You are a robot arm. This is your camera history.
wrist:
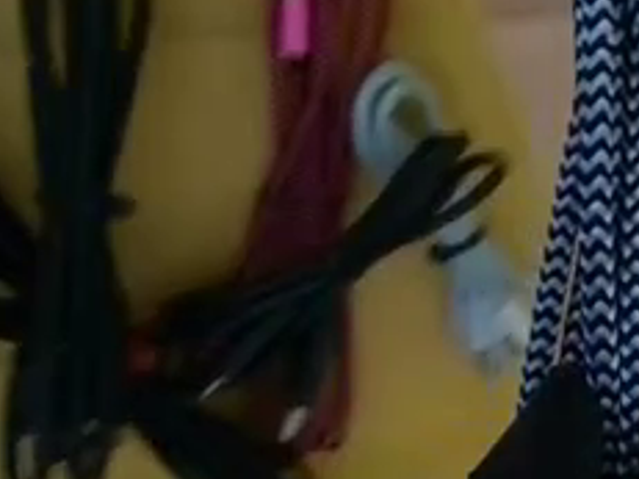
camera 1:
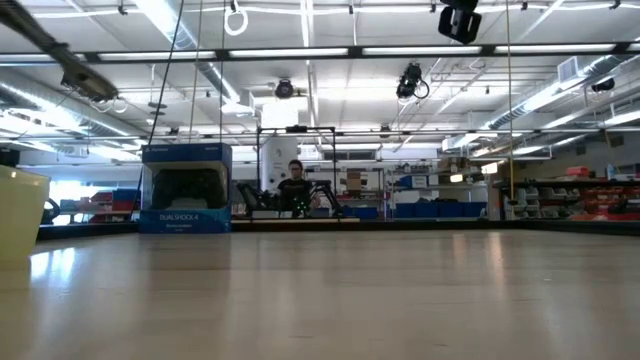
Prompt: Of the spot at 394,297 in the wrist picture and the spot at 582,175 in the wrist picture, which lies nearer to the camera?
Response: the spot at 582,175 in the wrist picture

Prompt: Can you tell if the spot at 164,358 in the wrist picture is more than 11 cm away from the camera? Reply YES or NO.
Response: YES

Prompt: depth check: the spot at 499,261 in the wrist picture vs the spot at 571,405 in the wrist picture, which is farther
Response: the spot at 499,261 in the wrist picture

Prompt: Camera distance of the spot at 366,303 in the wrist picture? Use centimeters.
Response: 30.3 cm

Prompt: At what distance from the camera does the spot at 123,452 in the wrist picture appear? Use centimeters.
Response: 32.4 cm

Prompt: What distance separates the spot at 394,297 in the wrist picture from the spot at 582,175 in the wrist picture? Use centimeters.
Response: 20.6 cm

